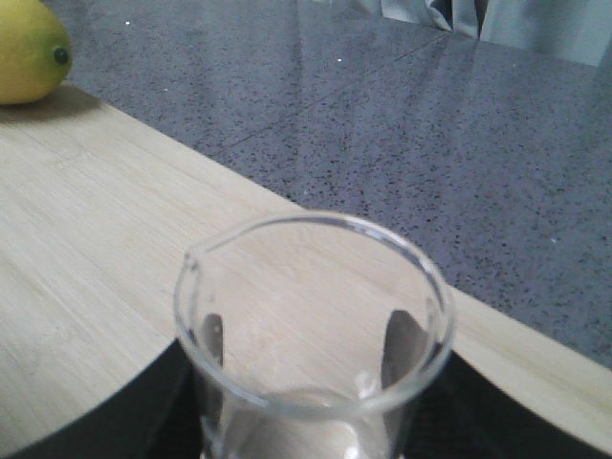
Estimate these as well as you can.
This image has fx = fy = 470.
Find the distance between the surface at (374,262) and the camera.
About 12.2 cm
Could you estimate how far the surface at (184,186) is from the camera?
About 21.2 cm
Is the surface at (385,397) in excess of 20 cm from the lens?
No
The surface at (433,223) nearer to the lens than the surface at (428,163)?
Yes
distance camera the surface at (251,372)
About 13.0 cm
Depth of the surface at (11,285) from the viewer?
About 16.4 cm
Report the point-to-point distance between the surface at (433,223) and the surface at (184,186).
About 11.7 cm
